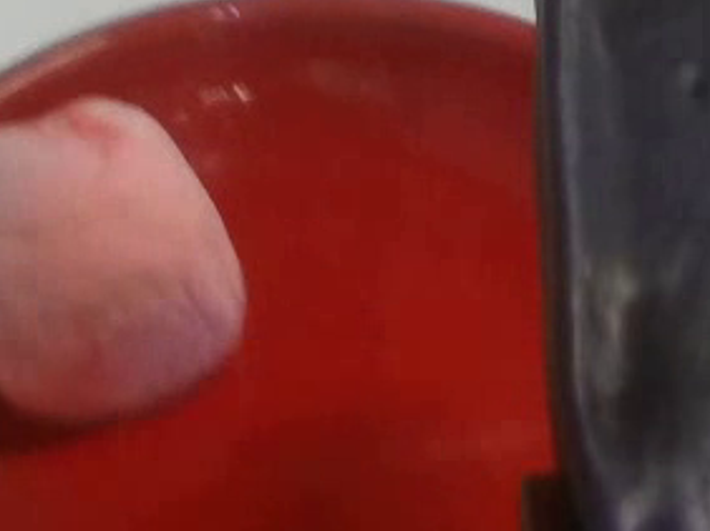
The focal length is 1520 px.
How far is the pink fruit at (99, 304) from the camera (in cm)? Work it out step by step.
Real size ~ 7.4 cm
Opposite edges: (17, 124), (146, 408)
Size in the image = sqrt((146 - 17)**2 + (408 - 124)**2) = 312 px
Depth = focal length * real size / size in the image = 1520 * 7.4 / 312 = 36.1 cm
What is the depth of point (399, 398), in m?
0.378
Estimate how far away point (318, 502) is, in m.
0.360
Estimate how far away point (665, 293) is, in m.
0.177
